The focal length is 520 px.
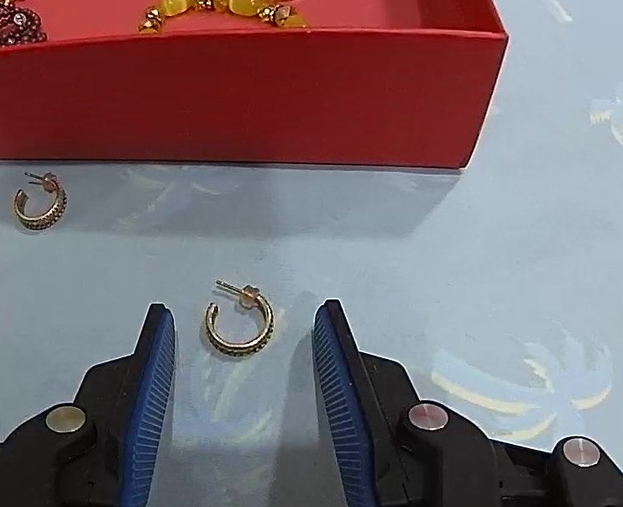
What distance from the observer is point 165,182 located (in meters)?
0.15

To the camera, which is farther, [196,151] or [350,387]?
[196,151]

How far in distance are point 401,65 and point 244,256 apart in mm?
65

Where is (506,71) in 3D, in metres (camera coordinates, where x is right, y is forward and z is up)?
(0.075, 0.178, 0.066)

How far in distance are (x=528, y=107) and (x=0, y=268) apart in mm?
183

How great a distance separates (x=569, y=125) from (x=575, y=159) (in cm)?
1.5

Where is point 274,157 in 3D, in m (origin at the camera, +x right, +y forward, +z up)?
(-0.011, 0.151, 0.028)

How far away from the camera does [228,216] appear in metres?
0.15

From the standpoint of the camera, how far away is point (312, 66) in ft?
0.39

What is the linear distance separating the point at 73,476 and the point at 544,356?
11.3 cm

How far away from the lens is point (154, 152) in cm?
15.0

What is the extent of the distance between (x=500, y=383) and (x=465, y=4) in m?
0.11

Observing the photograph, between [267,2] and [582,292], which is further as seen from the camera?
[267,2]

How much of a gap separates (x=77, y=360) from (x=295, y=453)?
61 mm

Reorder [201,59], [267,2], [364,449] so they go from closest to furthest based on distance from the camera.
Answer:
[364,449]
[201,59]
[267,2]

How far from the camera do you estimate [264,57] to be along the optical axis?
0.12m

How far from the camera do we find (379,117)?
5.28 inches

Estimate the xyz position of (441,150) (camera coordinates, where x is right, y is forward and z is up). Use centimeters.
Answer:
(3.8, 14.5, 2.9)

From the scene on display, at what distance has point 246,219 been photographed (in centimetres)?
14.7

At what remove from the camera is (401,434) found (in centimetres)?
8.1

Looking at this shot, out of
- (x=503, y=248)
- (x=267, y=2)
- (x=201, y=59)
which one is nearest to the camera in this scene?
(x=201, y=59)

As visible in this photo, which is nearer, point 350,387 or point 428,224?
point 350,387

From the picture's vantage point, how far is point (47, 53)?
0.373ft
